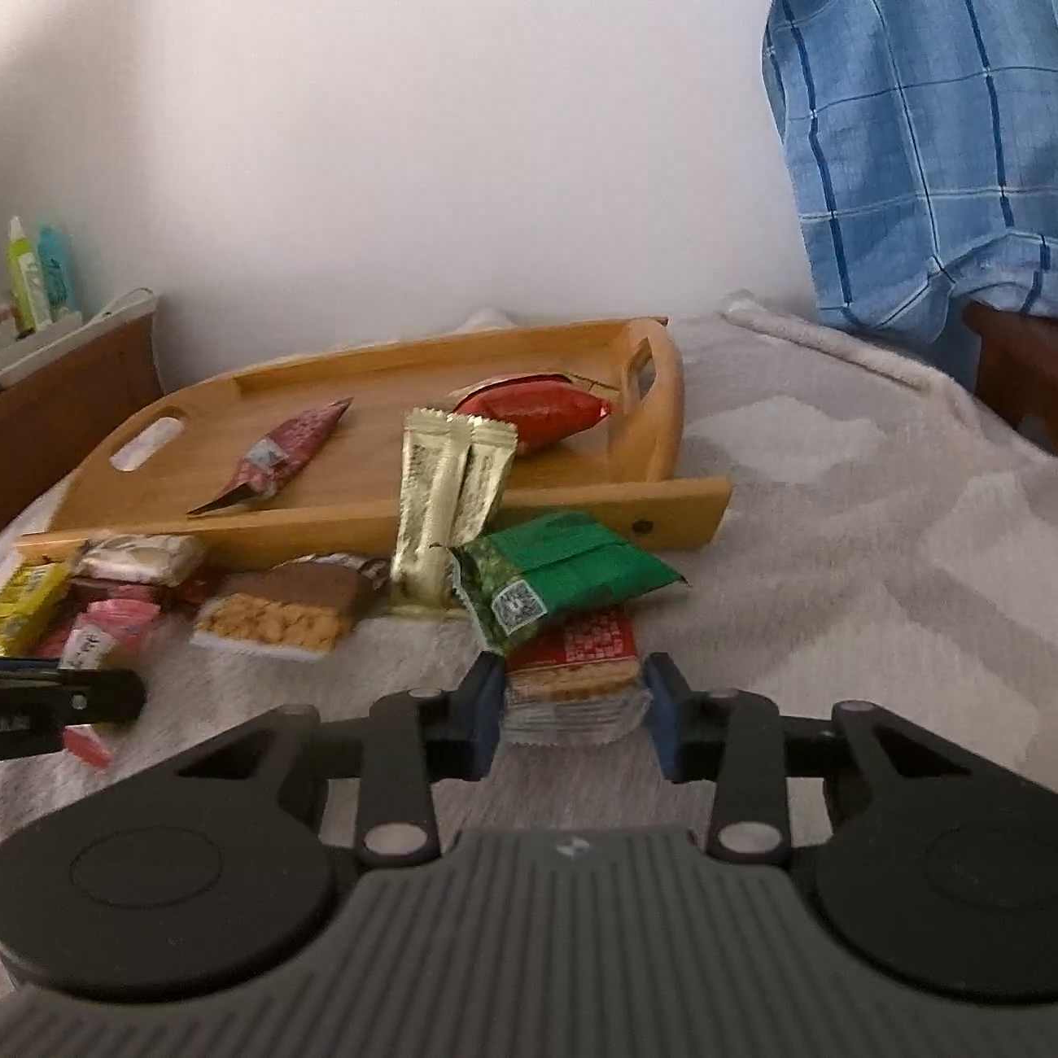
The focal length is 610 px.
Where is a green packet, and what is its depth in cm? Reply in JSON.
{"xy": [539, 570], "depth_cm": 16.5}
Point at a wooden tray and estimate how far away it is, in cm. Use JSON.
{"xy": [671, 512], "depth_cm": 20.5}
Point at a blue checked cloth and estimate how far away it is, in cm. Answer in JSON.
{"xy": [1032, 155], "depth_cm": 31.3}
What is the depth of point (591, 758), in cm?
15.4
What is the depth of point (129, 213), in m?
0.592
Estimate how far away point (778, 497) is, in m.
0.241
